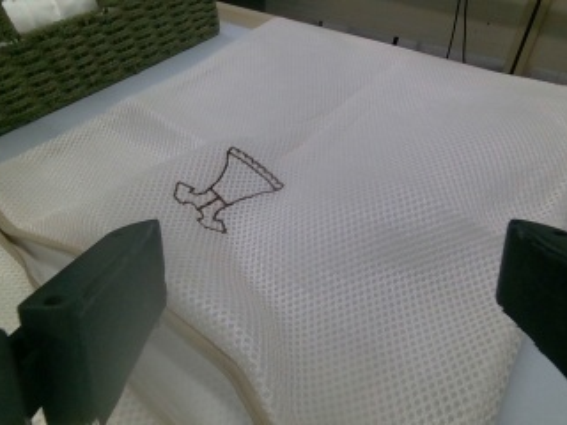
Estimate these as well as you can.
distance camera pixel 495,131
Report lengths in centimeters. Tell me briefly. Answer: Around 29.7 cm.
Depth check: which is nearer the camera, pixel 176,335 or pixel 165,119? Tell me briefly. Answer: Looks like pixel 176,335.
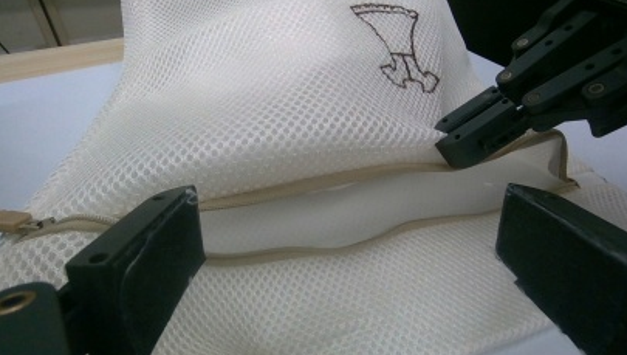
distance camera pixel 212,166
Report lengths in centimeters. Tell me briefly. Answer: Around 13.1 cm.
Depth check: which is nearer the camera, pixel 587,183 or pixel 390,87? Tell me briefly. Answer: Looks like pixel 390,87.
